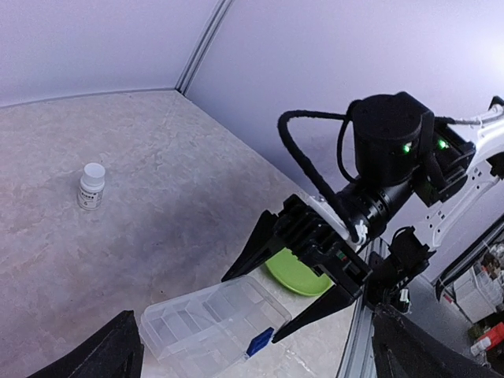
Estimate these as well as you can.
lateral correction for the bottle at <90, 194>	left
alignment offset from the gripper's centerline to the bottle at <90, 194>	left by 20.7 centimeters, down by 5.7 centimeters
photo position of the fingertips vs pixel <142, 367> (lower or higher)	higher
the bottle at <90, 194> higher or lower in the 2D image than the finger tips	higher
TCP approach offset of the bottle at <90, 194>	21.7 centimeters
